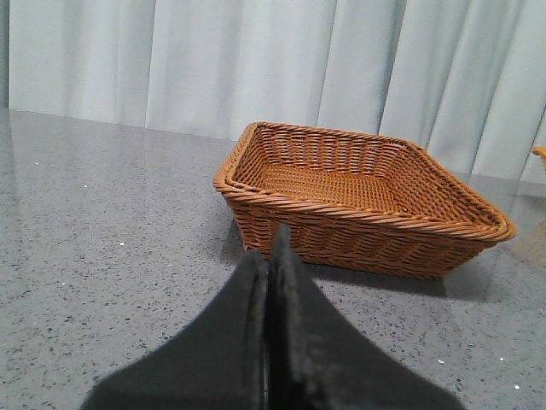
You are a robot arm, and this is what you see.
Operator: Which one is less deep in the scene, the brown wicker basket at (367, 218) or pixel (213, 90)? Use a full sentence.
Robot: Of the brown wicker basket at (367, 218) and pixel (213, 90), the camera is closer to the brown wicker basket at (367, 218).
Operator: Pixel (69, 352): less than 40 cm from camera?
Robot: yes
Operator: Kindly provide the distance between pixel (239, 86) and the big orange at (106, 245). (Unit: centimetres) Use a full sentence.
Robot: I'd need a view that shows the big orange, and this one doesn't.
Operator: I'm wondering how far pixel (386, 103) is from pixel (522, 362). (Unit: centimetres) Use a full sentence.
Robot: The distance from pixel (522, 362) to pixel (386, 103) is 55 cm.
